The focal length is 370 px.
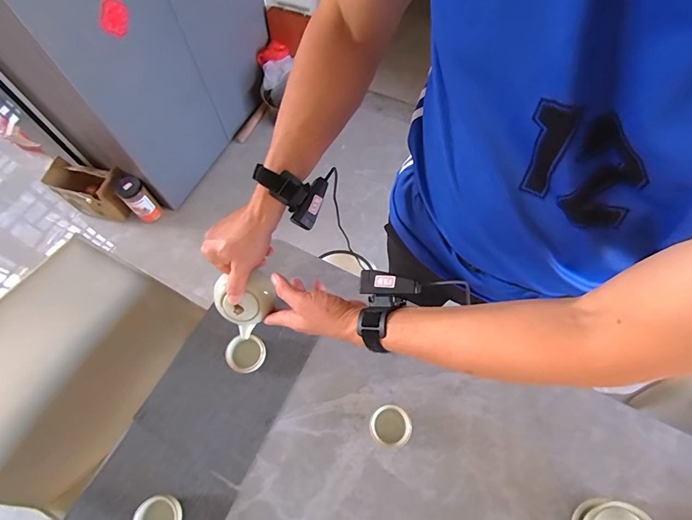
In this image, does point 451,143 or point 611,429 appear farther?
point 611,429

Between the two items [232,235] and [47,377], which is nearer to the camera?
[232,235]

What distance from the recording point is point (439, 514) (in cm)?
52.1

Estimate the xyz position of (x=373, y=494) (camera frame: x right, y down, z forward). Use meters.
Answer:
(0.040, 0.336, 0.532)

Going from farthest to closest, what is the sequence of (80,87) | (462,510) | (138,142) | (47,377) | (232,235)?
(138,142)
(80,87)
(47,377)
(462,510)
(232,235)

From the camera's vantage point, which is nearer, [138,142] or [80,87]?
[80,87]

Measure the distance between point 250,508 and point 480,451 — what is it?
0.34 meters

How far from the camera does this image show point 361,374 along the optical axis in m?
0.60

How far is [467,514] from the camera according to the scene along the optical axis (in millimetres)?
518

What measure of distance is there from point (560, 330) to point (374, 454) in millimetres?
371

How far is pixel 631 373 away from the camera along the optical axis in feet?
0.85

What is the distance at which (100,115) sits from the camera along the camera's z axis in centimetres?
141.5

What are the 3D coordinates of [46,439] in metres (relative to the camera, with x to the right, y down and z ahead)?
(-0.519, 0.310, 0.641)

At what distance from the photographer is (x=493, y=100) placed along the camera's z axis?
0.27 metres

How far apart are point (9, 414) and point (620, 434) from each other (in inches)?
37.37

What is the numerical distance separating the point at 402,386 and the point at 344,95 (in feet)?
1.41

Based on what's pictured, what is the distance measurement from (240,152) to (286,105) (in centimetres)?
138.3

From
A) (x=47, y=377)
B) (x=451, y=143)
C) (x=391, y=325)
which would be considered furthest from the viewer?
(x=47, y=377)

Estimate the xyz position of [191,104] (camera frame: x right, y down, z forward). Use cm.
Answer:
(-72.4, -72.4, 173.1)

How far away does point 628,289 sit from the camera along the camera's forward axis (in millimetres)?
252

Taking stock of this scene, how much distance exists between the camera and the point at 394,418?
0.55 m

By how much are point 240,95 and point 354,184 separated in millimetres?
832

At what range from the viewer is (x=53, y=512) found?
2.242 ft
